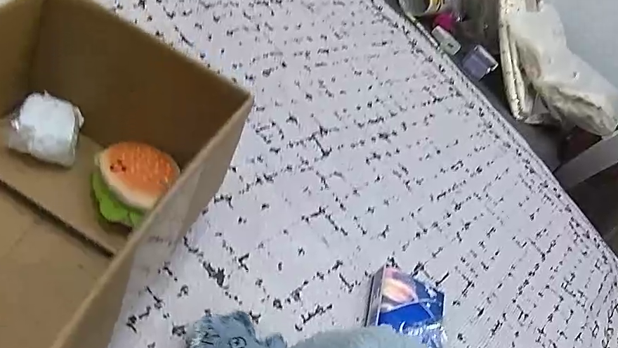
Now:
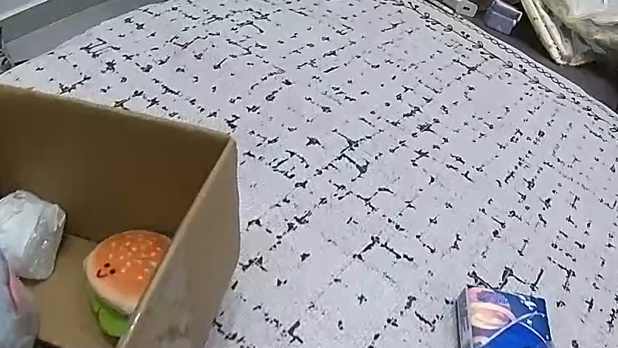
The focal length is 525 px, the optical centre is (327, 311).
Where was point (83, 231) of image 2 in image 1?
[92, 133]
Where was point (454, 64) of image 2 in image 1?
[423, 91]
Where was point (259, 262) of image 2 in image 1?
[228, 200]
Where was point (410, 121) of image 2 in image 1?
[373, 127]
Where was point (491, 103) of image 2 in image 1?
[444, 132]
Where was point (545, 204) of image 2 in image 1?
[464, 226]
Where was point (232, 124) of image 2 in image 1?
hidden
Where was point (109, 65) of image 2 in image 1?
[141, 2]
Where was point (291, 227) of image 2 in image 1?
[259, 181]
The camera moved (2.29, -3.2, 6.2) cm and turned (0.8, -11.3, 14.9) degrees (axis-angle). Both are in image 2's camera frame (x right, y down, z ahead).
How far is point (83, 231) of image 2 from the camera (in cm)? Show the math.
In image 1: (92, 133)
Lens distortion: too large to triangulate
Estimated depth ≈ 26.3 cm
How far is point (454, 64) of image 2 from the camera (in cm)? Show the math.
In image 1: (423, 91)
Lens distortion: too large to triangulate
Estimated depth ≈ 49.1 cm
